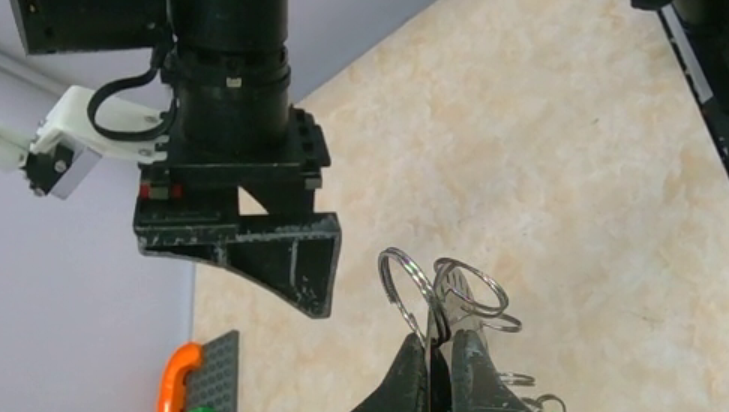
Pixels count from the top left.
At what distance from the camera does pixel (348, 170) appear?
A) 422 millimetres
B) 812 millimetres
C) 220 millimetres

B

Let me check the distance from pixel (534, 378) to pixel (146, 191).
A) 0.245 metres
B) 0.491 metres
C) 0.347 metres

C

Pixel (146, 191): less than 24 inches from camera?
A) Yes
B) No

A

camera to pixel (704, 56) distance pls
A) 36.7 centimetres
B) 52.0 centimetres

B

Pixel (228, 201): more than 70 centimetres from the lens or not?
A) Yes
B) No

B

